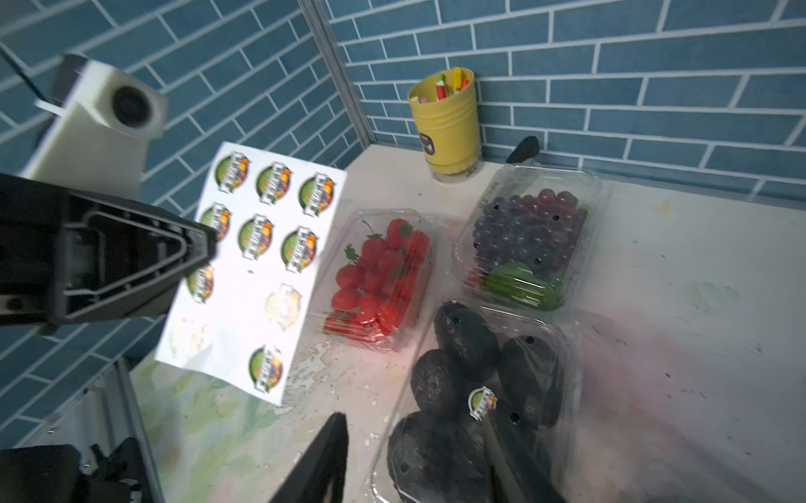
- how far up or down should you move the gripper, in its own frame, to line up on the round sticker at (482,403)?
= down: 0.123 m
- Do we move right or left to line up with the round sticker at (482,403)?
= right
